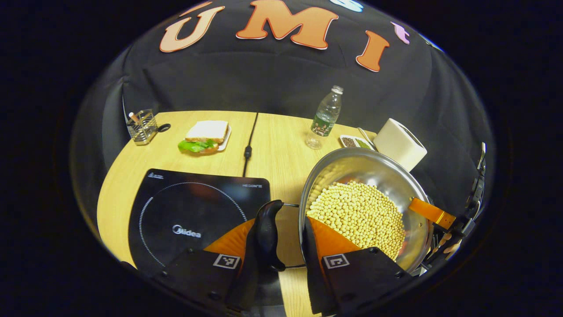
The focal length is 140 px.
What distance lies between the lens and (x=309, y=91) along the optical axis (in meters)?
0.493

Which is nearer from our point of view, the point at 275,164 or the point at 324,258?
the point at 324,258

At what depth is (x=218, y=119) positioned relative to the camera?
461mm

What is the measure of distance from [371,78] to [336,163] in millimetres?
563

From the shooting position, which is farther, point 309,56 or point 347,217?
point 309,56

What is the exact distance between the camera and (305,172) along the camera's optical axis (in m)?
0.344

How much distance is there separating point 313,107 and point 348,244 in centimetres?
58.0

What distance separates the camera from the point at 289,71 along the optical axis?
1.401 feet

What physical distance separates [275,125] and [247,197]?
346 mm

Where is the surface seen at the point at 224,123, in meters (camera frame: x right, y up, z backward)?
(-0.171, 0.120, -0.384)

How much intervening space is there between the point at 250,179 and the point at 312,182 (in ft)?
0.456

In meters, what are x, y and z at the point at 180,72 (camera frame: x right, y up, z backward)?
(-0.410, 0.399, -0.349)

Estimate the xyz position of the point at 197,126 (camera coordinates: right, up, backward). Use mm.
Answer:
(-252, 112, -354)

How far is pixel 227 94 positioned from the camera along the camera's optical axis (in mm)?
480

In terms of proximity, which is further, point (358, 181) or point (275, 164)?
point (275, 164)

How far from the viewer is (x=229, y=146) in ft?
1.192

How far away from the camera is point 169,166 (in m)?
0.267

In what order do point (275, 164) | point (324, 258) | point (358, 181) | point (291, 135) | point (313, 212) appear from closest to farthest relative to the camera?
point (324, 258) → point (313, 212) → point (358, 181) → point (275, 164) → point (291, 135)

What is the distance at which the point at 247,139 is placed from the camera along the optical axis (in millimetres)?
398

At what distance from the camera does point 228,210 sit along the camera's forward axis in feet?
0.625

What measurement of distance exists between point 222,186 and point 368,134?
717 millimetres

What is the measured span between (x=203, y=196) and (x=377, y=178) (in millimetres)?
312

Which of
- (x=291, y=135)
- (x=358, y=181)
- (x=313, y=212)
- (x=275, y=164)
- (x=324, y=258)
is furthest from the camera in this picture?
(x=291, y=135)
